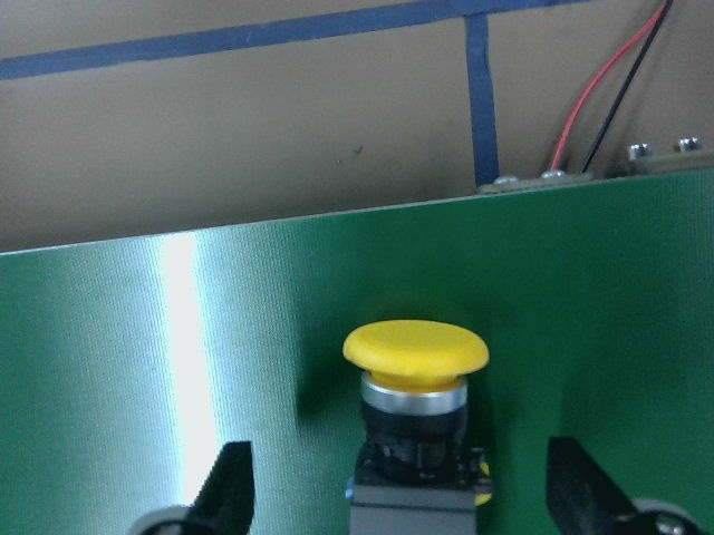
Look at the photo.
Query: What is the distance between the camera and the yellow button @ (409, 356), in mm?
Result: 143 mm
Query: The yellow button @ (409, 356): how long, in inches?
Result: 1.6 in
